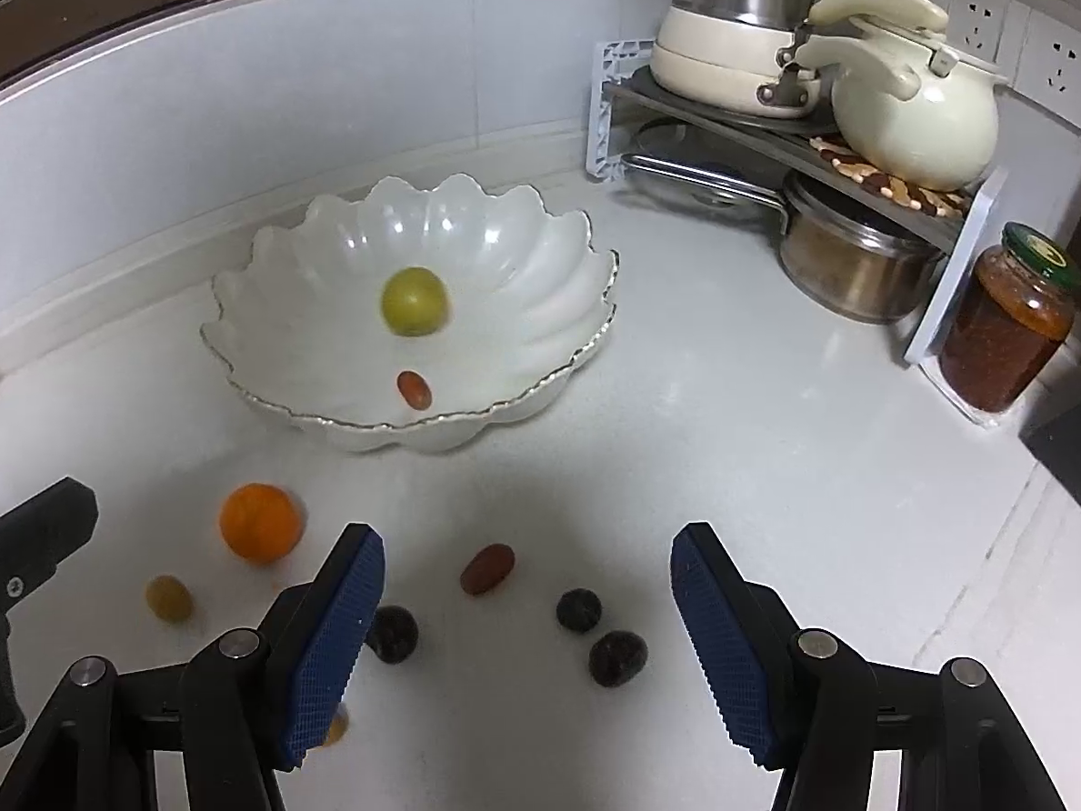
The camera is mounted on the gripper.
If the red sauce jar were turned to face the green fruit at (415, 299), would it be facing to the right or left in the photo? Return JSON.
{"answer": "left"}

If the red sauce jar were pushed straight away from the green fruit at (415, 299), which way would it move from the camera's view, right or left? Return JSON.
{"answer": "right"}

